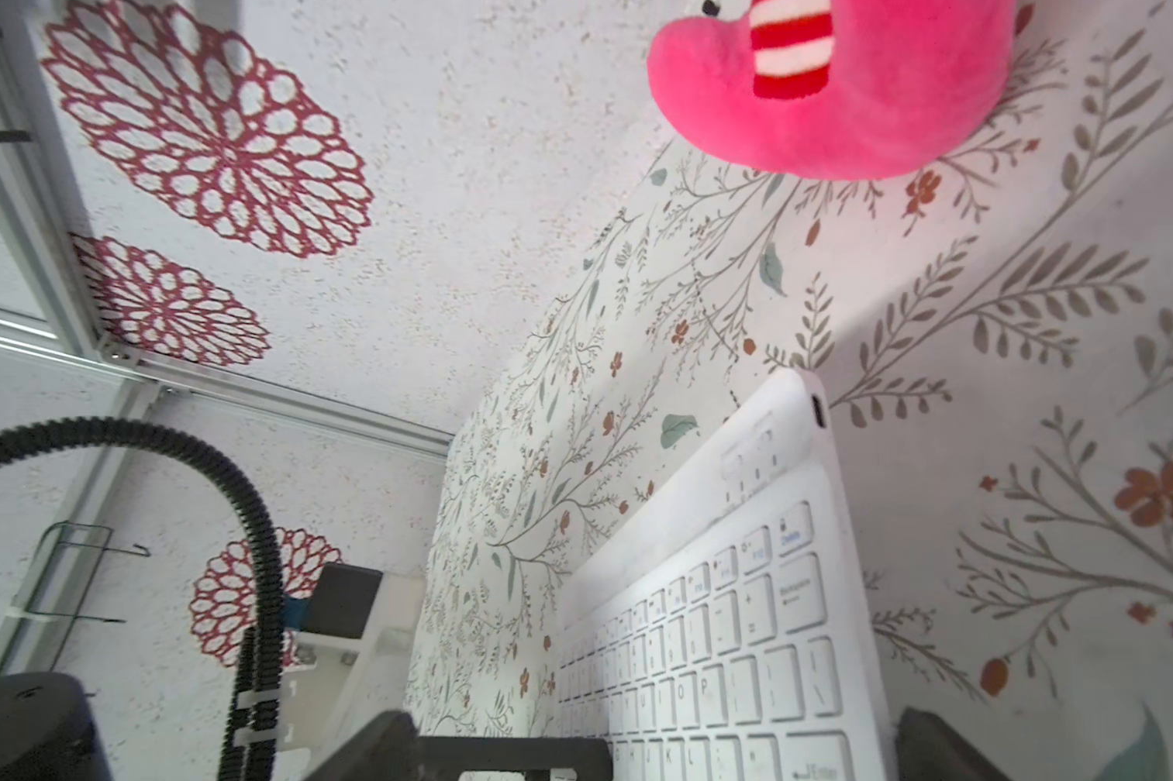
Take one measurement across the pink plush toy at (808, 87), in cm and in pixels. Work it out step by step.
True span ≈ 10.8 cm
Edges: (651, 87), (1002, 87)
Apparent span = 1002 − 651 = 351 px
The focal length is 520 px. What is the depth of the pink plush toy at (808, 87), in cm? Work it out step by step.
Depth = focal length × true span / apparent span = 520 × 10.8 / 351 = 16.0 cm
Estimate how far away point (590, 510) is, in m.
0.336
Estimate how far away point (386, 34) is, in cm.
35.3
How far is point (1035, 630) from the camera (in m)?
0.122
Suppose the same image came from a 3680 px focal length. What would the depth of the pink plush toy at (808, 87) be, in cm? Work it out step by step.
Depth = focal length × true span / apparent span = 3680 × 10.8 / 351 = 113.2 cm
